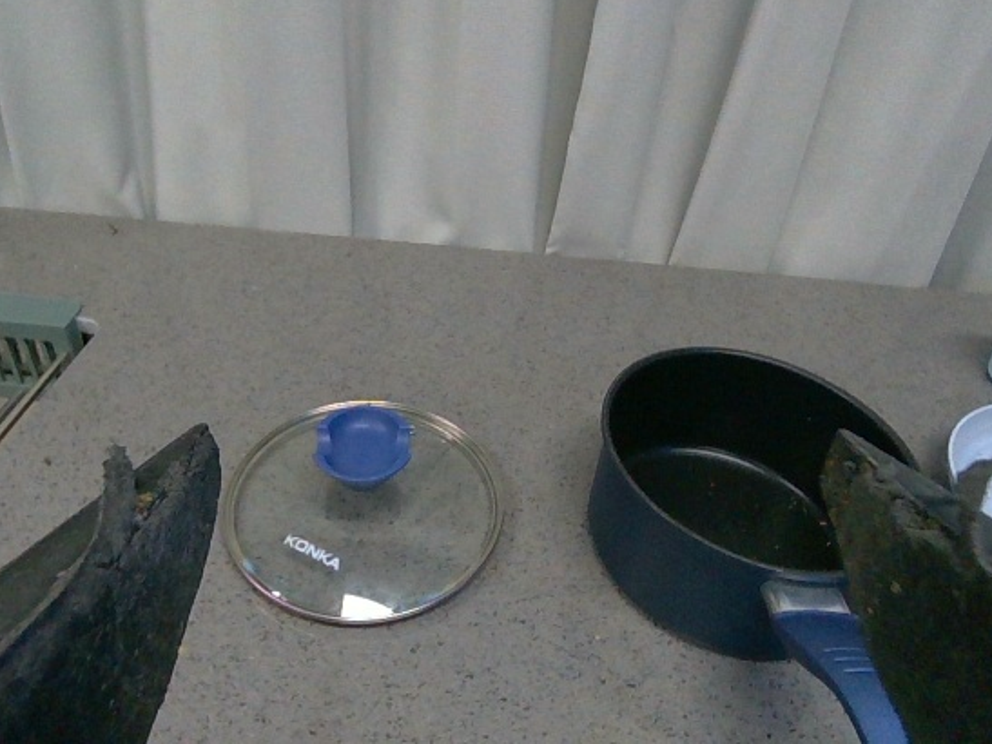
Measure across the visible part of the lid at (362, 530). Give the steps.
Physical size: about 12.7 cm
Opposite edges: (362, 401), (362, 625)
Apparent size = 625 - 401 = 224 px
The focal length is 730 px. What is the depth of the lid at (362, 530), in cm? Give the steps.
Depth = focal length * physical size / apparent size = 730 * 12.7 / 224 = 41.4 cm
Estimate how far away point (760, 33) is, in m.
0.585
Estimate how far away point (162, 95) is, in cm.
67.8
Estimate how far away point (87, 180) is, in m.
0.731
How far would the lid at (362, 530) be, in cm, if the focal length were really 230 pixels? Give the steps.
Depth = focal length * physical size / apparent size = 230 * 12.7 / 224 = 13.0 cm
